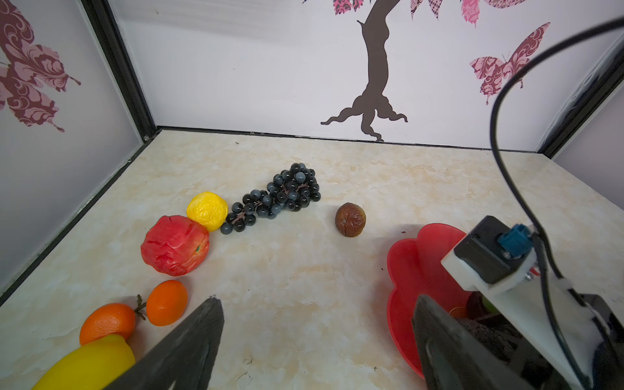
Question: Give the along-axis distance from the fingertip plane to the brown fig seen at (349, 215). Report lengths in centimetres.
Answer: Around 22.6 cm to go.

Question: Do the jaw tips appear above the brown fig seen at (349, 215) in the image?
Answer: No.

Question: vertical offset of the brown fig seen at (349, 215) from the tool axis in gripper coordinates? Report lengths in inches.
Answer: For the arm to point straight at the brown fig seen at (349, 215), its up/down shift in the tool frame is 4.2 in down.

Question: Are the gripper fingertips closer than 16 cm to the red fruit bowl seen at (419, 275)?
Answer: No

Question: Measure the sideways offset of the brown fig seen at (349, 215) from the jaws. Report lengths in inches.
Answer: Probably 2.2 in to the right.

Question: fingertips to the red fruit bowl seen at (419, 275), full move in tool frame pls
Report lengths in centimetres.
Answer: Shift 15.1 cm to the right, 16.0 cm down and 16.4 cm forward.

